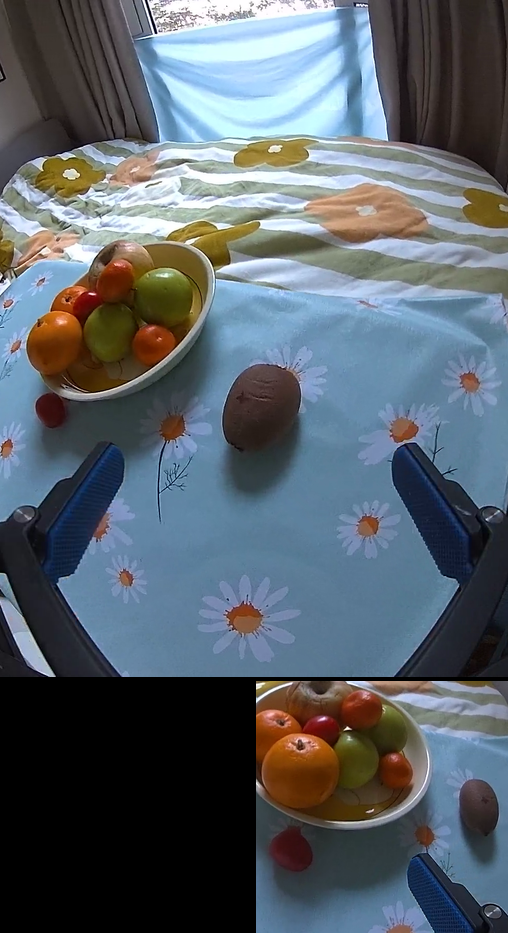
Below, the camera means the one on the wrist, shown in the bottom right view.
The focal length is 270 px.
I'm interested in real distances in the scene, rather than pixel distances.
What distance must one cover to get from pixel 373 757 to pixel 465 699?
0.67 m

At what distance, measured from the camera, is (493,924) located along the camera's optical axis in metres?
0.08

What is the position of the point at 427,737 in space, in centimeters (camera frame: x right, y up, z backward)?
(6.4, 9.0, -35.1)

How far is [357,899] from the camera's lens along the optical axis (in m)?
0.21

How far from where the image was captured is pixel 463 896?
92 mm

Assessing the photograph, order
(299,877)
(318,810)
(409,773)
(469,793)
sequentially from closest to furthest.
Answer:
(299,877) → (318,810) → (409,773) → (469,793)

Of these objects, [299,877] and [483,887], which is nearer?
[299,877]

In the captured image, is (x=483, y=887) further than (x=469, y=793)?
No

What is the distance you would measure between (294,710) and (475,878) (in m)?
0.25

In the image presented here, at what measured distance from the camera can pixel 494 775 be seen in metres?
0.36

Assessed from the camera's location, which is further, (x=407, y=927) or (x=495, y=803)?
(x=495, y=803)

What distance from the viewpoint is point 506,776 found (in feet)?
1.20

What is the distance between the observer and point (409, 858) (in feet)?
0.82

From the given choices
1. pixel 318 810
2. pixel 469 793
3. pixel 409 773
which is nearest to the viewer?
pixel 318 810

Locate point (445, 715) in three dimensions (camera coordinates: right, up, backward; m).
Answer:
(0.188, 0.244, -0.708)

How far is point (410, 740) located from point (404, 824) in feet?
0.32

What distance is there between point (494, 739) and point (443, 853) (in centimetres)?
26.7

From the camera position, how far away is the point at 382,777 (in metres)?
0.26

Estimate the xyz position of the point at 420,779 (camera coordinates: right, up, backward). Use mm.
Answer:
(39, 26, -267)

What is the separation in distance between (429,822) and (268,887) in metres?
0.17

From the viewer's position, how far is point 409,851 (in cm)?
25.3

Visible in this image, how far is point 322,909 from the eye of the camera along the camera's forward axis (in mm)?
201

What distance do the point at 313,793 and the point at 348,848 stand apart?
0.229 ft
